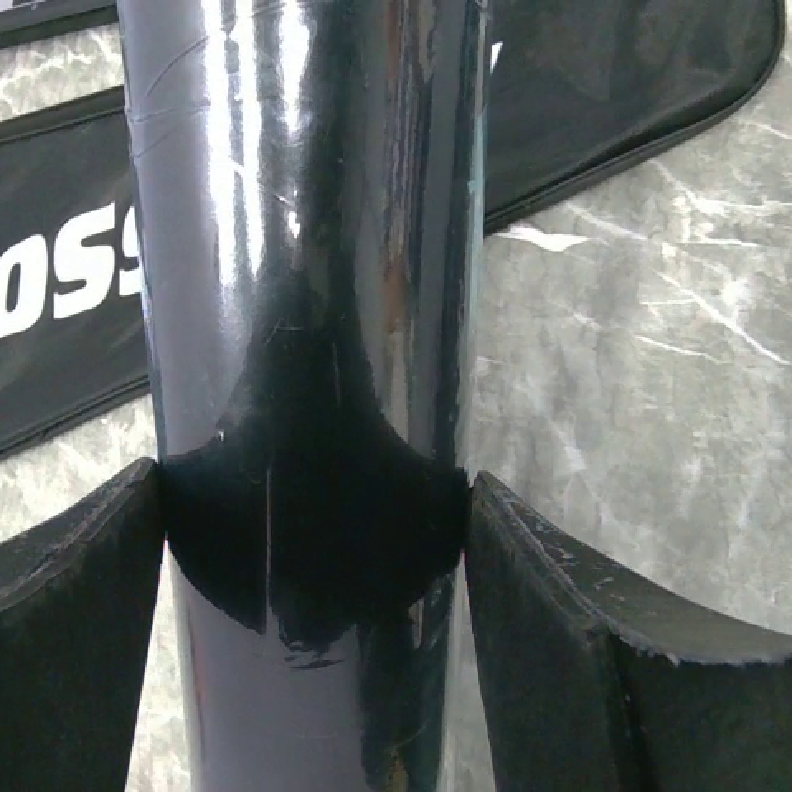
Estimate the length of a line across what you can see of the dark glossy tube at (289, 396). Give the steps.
Real size ≈ 5.6 cm
Endpoints: (155, 396), (464, 396)
Size in pixels = 464 - 155 = 309 px
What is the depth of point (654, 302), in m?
0.259
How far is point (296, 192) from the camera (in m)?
0.108
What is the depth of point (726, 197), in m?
0.256
